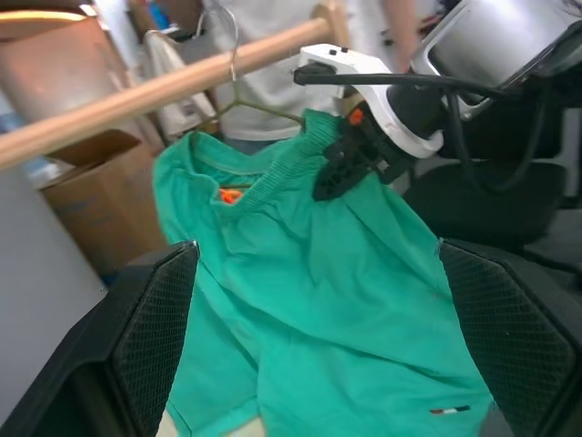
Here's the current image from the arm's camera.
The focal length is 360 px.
<question>Okay, the surface at (263, 357) versus the surface at (521, 321): which one's closer to the camera? Answer in JSON.</question>
<answer>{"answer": "surface at (521, 321)"}</answer>
<question>Is the surface at (185, 298) in excess of 70 mm from the lens? Answer in JSON.</question>
<answer>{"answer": true}</answer>
<question>Camera-to-surface at (398, 281) range in millimetres? A rough figure will do. Answer in JSON.</question>
<answer>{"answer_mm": 314}</answer>
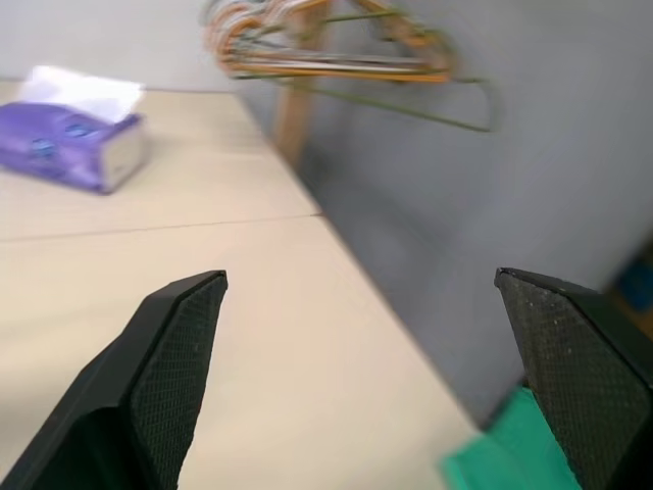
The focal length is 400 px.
<question>Okay, the surface at (525, 355) versus the surface at (289, 84): which one's closer to the camera? Answer in JSON.</question>
<answer>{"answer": "surface at (525, 355)"}</answer>
<question>Is the surface at (248, 39) in excess of 900 mm from the lens? Answer in JSON.</question>
<answer>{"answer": false}</answer>
<question>Camera-to-surface at (207, 287) range in millimetres? A rough figure will do. Answer in JSON.</question>
<answer>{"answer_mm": 93}</answer>
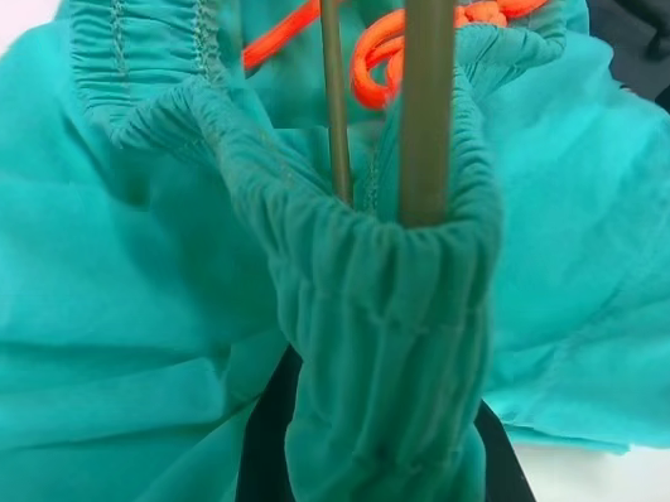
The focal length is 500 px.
<question>Is the surface at (51, 283) in excess of 40 mm from the lens? Answer in JSON.</question>
<answer>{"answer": true}</answer>
<question>Camera-to-surface at (610, 437) range in millimetres? A rough figure will do. Answer in JSON.</question>
<answer>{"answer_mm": 108}</answer>
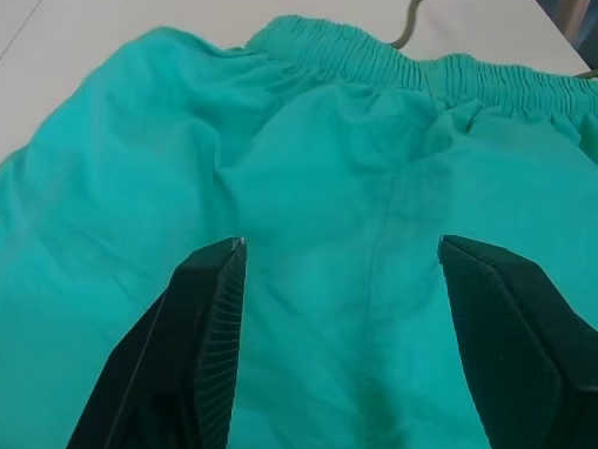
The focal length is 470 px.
<question>Is the gathered waistband @ (459, 74) in excess of 92 mm from the lens? Answer in JSON.</question>
<answer>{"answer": true}</answer>
<question>Camera-to-surface at (330, 364) range in millimetres? A rough figure will do. Answer in JSON.</question>
<answer>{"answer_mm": 138}</answer>
